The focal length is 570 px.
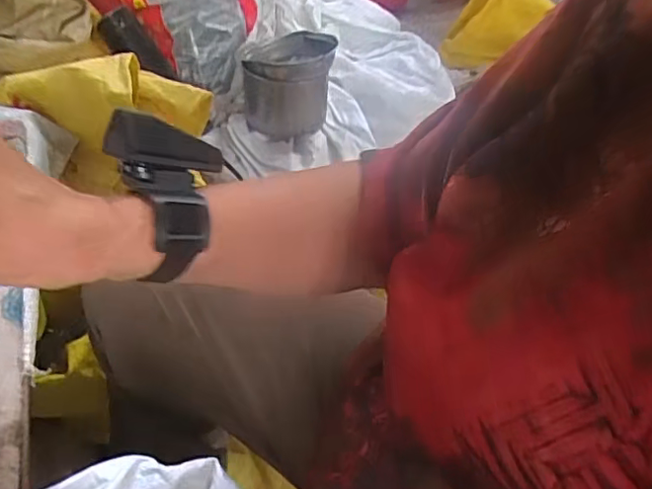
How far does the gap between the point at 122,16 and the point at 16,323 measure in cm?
61.8

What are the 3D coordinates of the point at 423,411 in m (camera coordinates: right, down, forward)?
(0.043, 0.074, 0.255)

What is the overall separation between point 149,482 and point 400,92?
0.92 m

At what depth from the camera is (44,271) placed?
27.6 centimetres

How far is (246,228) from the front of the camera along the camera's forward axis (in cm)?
35.3

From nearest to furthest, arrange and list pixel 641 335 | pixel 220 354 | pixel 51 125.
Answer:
1. pixel 641 335
2. pixel 220 354
3. pixel 51 125

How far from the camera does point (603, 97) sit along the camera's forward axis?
0.23 meters

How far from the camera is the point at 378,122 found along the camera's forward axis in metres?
1.17

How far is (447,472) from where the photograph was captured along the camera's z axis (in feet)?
0.80

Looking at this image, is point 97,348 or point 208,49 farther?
point 208,49

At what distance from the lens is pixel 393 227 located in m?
0.38

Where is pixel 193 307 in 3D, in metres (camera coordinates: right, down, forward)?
(-0.112, 0.053, 0.473)

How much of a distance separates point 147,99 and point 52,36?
164 mm

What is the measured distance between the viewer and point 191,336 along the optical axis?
483 millimetres

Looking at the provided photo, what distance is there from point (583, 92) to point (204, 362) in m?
0.36

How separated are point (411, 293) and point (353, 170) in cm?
13.5

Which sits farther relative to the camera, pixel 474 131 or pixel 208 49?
pixel 208 49

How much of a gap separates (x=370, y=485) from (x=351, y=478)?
1.7 cm

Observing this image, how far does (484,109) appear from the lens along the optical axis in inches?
10.68

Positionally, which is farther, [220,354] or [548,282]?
[220,354]

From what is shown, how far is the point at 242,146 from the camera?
2.923ft

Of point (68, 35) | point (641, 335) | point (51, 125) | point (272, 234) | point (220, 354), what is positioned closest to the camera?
point (641, 335)

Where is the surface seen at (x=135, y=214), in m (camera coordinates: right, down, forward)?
(-0.105, -0.016, 0.311)
